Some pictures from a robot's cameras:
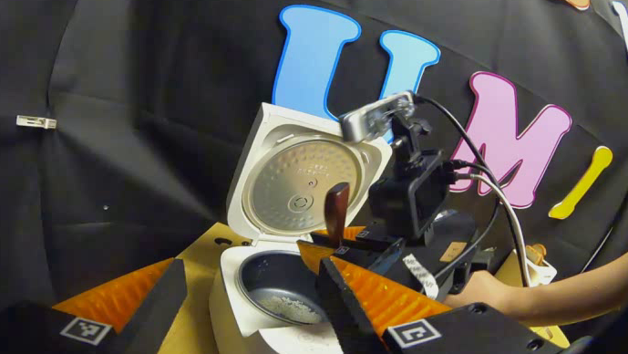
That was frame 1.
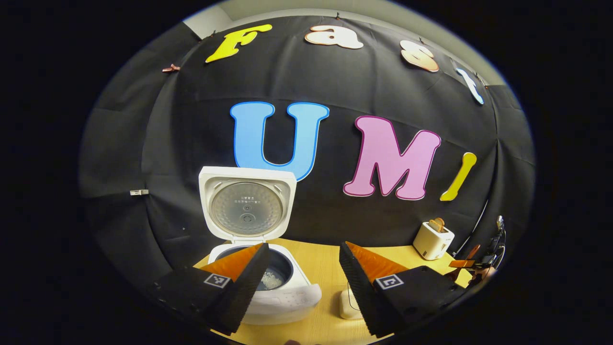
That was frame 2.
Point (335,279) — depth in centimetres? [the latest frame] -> 42.7
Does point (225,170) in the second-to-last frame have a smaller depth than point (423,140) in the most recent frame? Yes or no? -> No
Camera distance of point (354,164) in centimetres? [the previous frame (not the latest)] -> 48.0
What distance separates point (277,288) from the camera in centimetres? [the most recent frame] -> 24.0
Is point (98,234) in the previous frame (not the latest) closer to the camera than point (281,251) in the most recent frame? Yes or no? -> No
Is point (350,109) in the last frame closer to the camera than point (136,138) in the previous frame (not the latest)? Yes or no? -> Yes
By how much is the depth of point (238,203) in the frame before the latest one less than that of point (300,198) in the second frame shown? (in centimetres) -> 11.4
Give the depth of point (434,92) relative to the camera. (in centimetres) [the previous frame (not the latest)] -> 55.4
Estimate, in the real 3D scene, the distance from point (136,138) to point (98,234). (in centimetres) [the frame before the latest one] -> 33.4
